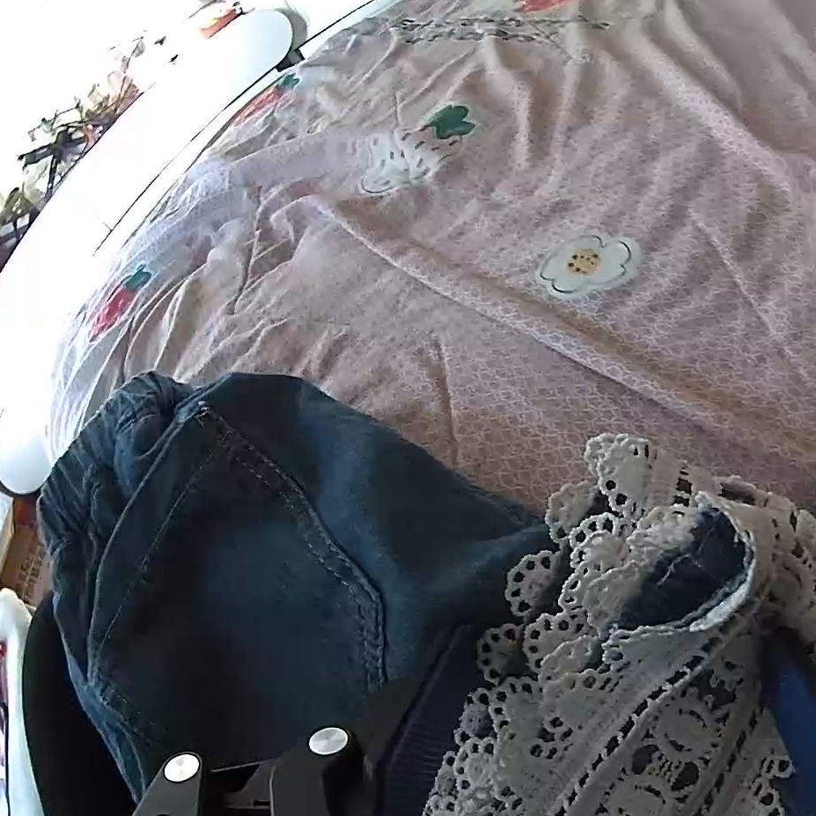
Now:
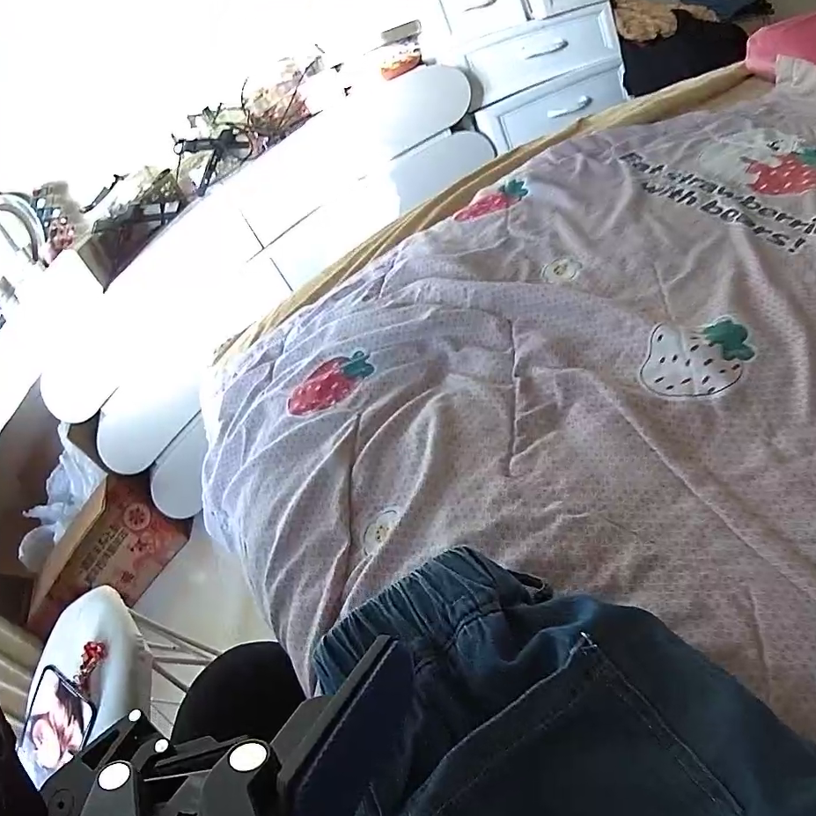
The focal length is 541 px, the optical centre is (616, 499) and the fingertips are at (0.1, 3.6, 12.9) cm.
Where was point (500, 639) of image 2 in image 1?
[144, 437]
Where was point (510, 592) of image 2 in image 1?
[171, 396]
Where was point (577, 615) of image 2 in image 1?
[213, 393]
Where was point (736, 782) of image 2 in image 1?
[363, 552]
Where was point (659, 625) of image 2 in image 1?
[307, 390]
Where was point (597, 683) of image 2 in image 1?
[216, 457]
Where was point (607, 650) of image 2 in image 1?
[233, 419]
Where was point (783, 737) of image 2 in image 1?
[450, 491]
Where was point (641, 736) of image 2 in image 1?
[276, 518]
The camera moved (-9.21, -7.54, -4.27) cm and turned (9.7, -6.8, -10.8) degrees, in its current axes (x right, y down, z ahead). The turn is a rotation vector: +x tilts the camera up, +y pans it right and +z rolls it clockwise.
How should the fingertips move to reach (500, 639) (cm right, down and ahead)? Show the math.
Match in image 1: (144, 437)
Lens distortion: too large to triangulate
Depth by eye ≈ 18.9 cm
Right of the camera ≈ -4.2 cm
Down from the camera ≈ 5.1 cm
Offset = (right, down, depth) − fingertips = (-4.2, 5.1, 18.9) − (0.1, 3.6, 12.9) = (-4.3, 1.5, 6.0) cm
Would closing now pinch that exact spot? no
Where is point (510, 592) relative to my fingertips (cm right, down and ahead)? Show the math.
Match in image 1: (171, 396)
Lens distortion: too large to triangulate
Depth by eye ≈ 20.8 cm
Right of the camera ≈ -4.2 cm
Down from the camera ≈ 3.7 cm
Offset = (right, down, depth) − fingertips = (-4.2, 3.7, 20.8) − (0.1, 3.6, 12.9) = (-4.3, 0.1, 7.9) cm
Would closing now pinch that exact spot? no
